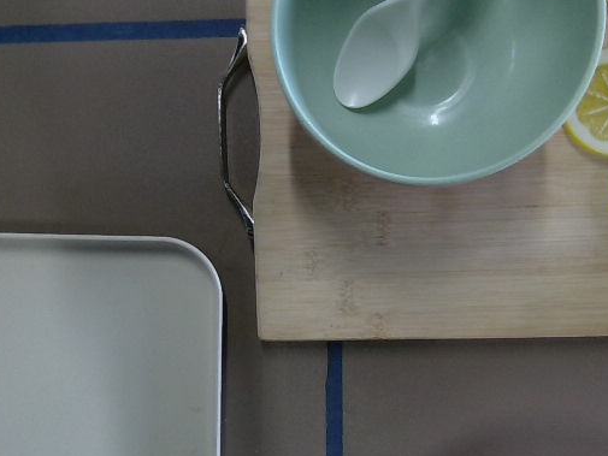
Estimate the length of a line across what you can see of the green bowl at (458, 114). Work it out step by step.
Physical span ≈ 12.8 cm
Edges: (281, 83), (589, 83)
Apparent span = 589 - 281 = 308 px
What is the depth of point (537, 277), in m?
0.312
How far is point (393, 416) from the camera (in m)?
0.332
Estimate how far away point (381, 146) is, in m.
0.270
